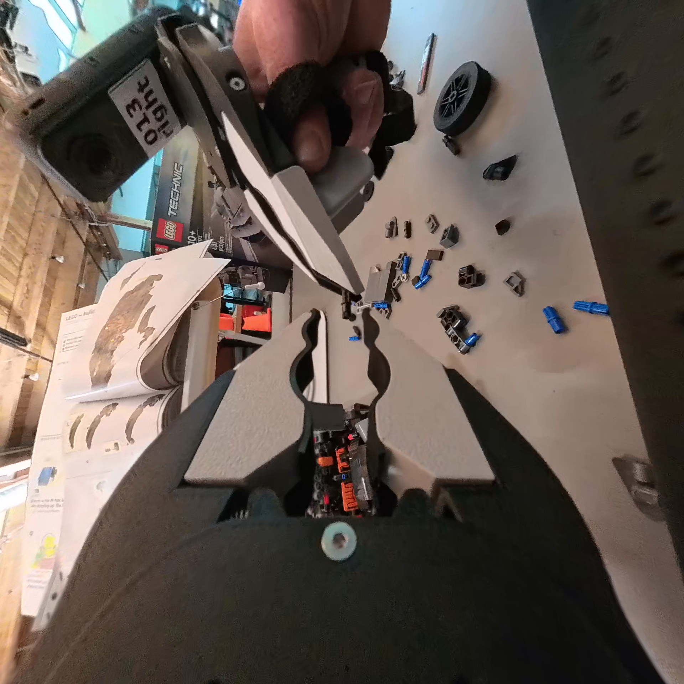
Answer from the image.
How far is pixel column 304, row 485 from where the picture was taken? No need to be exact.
28 centimeters
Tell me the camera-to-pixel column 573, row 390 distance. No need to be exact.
14 centimeters
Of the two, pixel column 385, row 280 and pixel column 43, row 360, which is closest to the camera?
pixel column 385, row 280
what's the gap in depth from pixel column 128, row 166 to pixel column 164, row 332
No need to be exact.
17 centimeters
